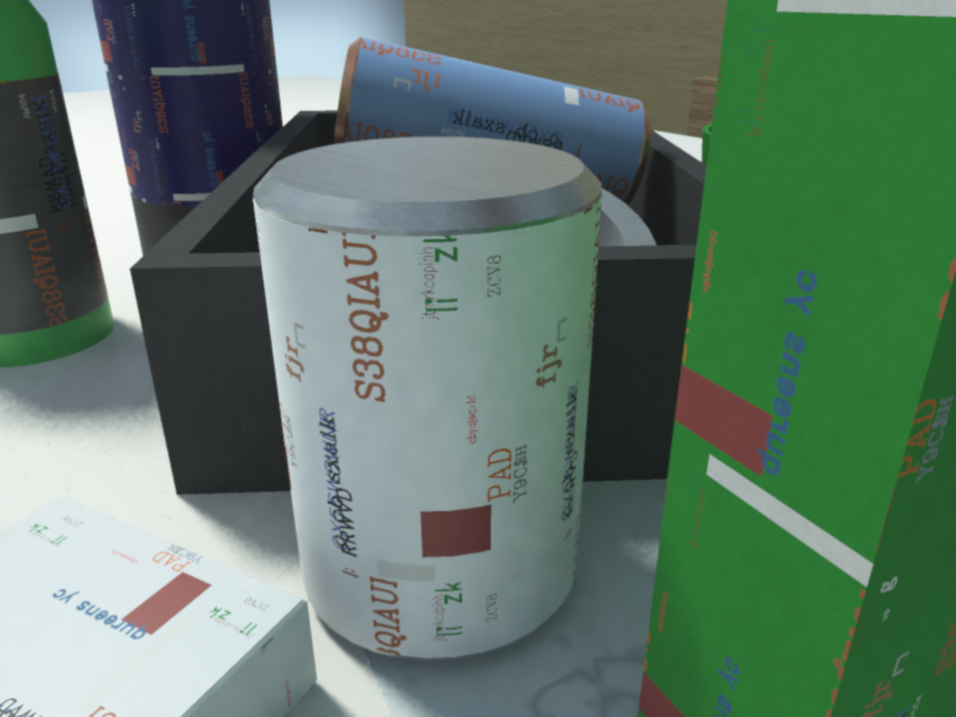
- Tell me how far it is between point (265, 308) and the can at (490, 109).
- roughly 15.1 centimetres
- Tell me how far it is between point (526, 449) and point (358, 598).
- roughly 5.4 centimetres
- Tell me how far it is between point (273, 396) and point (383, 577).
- roughly 8.2 centimetres
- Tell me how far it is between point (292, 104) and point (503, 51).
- roughly 407.9 centimetres
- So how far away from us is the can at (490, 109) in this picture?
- roughly 32.0 centimetres
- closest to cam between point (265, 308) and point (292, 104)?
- point (265, 308)
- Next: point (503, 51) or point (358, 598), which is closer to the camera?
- point (358, 598)
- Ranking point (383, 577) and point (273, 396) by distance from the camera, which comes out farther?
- point (273, 396)
